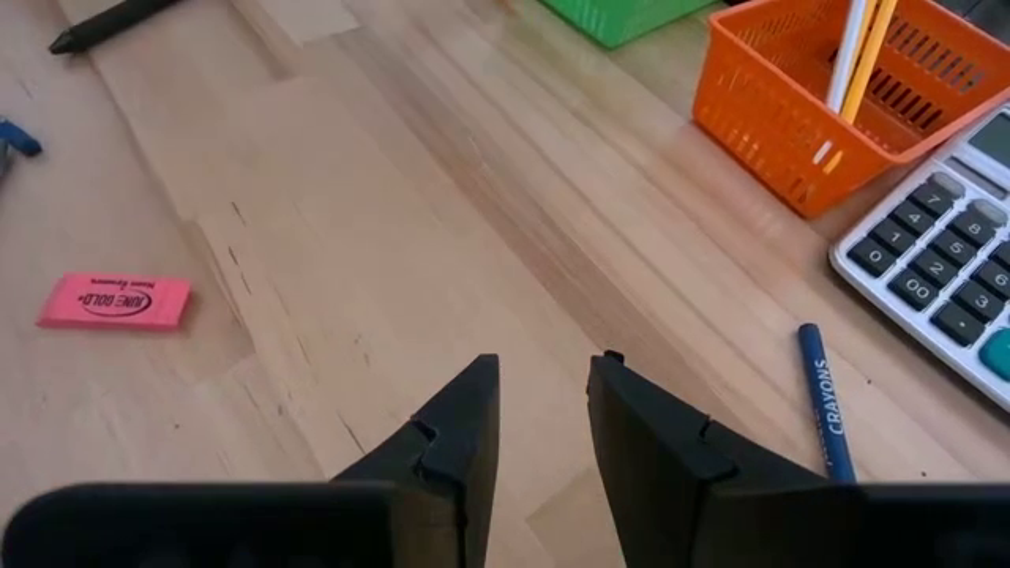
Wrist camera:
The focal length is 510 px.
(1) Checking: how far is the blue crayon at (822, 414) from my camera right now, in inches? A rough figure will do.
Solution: Approx. 8 inches.
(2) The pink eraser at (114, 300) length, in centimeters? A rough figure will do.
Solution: Approx. 5 centimeters.
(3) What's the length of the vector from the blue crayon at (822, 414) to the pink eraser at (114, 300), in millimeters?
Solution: Approx. 276 millimeters.
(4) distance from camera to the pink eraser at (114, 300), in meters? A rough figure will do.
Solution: Approx. 0.19 meters.
